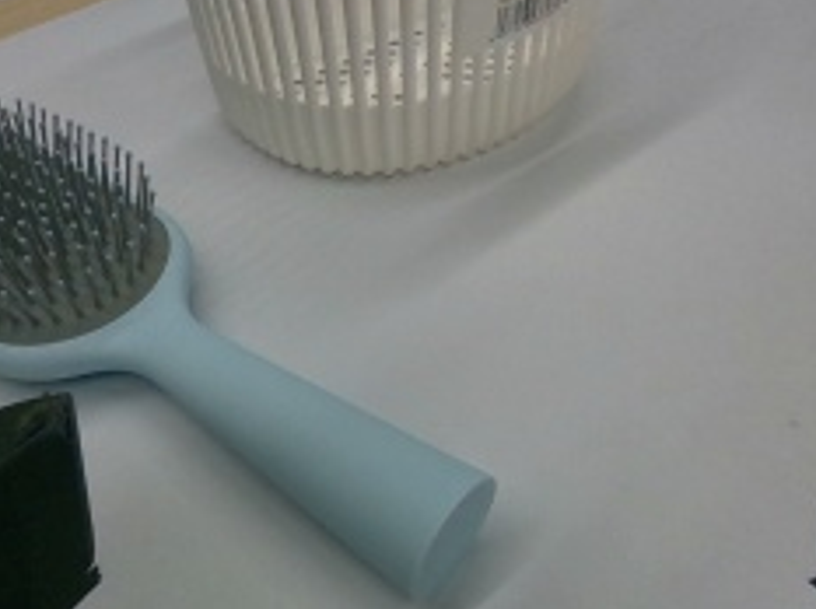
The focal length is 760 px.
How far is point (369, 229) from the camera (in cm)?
25.8
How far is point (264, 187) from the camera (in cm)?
27.5
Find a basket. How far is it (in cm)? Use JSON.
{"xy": [390, 50], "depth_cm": 22.7}
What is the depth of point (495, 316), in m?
0.231
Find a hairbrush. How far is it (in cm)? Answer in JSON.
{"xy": [180, 355], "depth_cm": 20.3}
